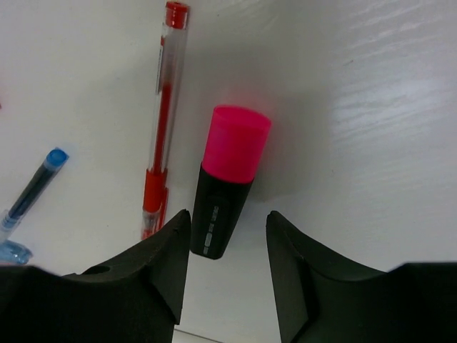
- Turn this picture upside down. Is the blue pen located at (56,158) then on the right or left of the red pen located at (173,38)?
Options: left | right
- right
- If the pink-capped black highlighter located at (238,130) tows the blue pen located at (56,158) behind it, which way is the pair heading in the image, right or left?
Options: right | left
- right
